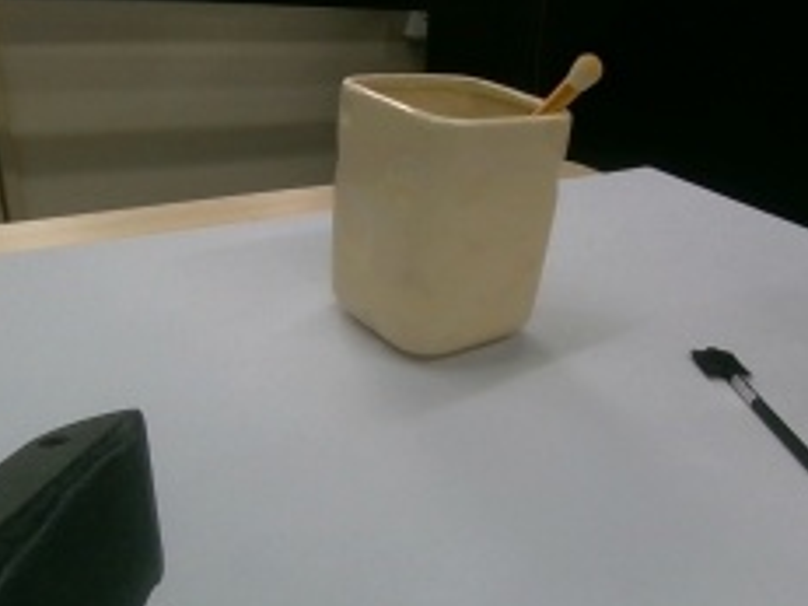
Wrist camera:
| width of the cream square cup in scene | 96 mm |
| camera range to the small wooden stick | 320 mm |
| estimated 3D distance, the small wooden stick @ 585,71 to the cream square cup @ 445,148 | 76 mm |
